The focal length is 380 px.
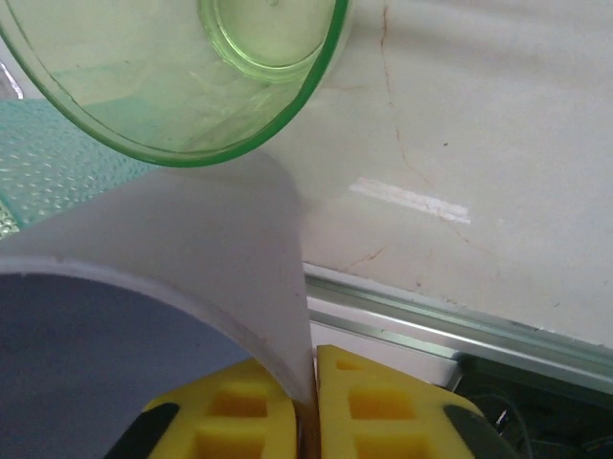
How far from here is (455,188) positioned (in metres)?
0.167

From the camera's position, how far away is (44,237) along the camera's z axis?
0.064 meters

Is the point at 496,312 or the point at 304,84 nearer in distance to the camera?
the point at 304,84

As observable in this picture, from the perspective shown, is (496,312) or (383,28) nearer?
(383,28)

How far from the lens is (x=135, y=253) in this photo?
6.3 centimetres

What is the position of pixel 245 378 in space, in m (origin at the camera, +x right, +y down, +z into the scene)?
(-0.011, 0.029, 0.073)

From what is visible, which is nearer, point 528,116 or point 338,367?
point 338,367

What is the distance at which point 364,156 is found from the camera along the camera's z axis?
17.0cm

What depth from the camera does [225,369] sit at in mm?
77

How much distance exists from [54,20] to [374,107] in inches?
4.47

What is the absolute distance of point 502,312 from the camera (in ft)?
0.623

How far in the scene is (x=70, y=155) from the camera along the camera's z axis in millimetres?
126

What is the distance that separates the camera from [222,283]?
68 millimetres

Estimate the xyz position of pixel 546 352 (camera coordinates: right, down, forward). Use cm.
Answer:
(12.8, 6.5, 19.8)

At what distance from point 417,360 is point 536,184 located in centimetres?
11.8

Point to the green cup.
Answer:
(192, 67)

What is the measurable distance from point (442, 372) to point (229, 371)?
18.2cm

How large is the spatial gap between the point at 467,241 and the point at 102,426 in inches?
6.33
